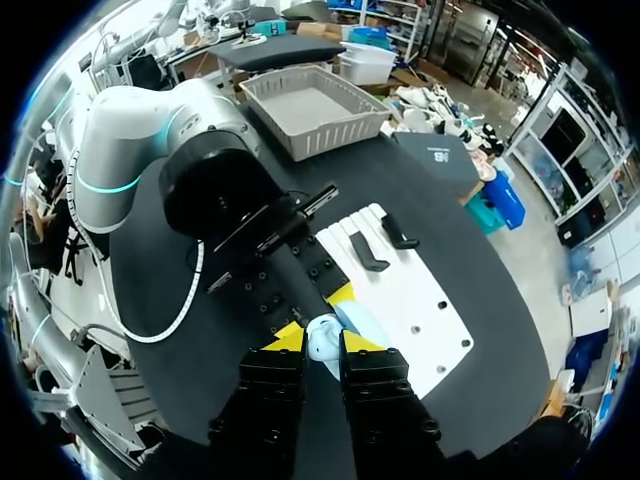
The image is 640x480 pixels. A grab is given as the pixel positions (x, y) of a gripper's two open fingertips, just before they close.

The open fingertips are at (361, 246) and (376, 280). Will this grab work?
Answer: No

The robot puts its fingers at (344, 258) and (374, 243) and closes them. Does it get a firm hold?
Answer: Yes

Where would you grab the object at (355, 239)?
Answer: [[352, 264], [375, 249]]

